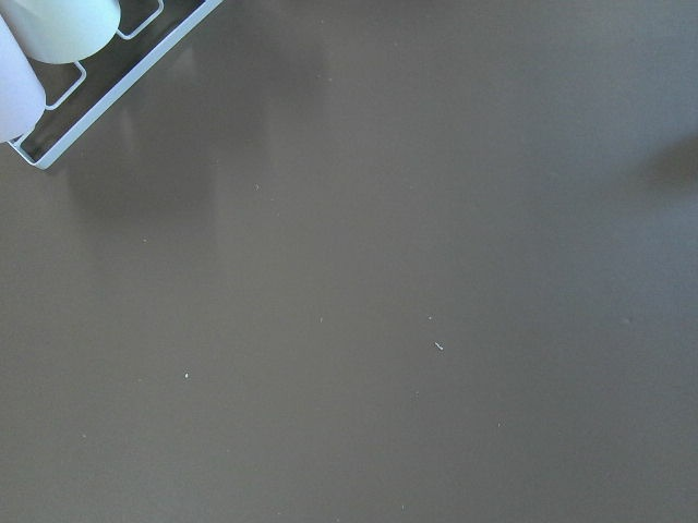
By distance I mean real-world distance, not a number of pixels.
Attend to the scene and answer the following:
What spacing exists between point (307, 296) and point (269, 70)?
0.638 ft

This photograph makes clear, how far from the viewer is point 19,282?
413 millimetres

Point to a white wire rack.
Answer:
(110, 88)

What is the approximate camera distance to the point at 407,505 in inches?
15.84

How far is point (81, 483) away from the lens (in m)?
0.401

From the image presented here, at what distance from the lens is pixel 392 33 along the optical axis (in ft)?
1.421

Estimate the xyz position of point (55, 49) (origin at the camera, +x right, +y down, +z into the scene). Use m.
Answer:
(-0.192, -0.140, 0.329)

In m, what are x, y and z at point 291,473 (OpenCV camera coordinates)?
(-0.046, 0.166, 0.403)

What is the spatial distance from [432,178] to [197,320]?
0.741 feet

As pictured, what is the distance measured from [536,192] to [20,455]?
470 mm

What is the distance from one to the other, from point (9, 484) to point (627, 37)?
24.87 inches

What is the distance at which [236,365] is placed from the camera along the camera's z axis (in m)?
0.410

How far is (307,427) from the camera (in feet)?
1.333

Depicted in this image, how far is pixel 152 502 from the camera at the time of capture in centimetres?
40.0

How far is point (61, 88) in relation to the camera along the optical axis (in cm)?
42.0
